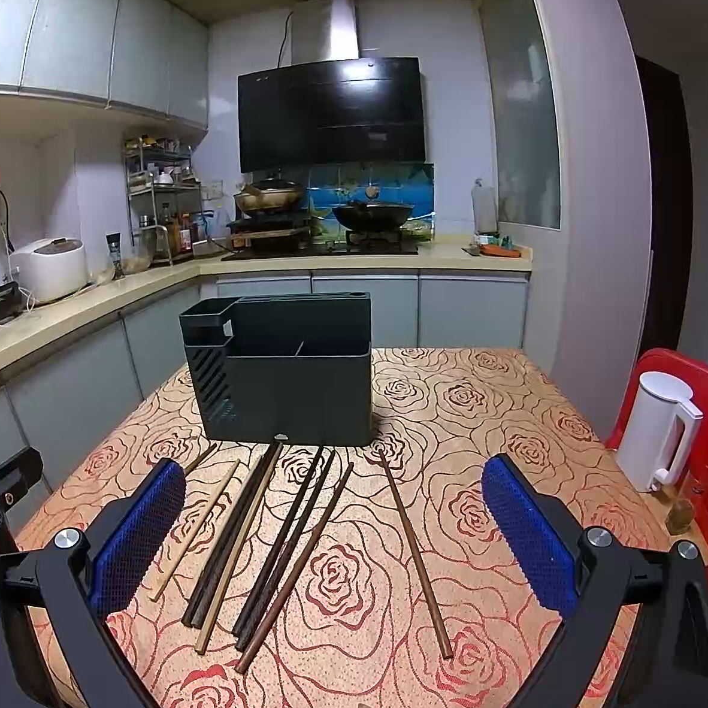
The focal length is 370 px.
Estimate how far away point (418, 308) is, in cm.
121.4
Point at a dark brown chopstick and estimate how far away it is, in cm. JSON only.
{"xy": [408, 529], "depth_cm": 29.4}
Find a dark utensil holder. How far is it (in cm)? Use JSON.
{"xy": [278, 367], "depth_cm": 38.8}
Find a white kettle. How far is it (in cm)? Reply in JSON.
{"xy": [644, 453], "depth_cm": 52.4}
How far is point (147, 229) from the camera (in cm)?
134.5
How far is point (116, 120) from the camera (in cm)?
103.9
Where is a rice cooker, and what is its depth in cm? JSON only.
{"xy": [48, 267], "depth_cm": 88.3}
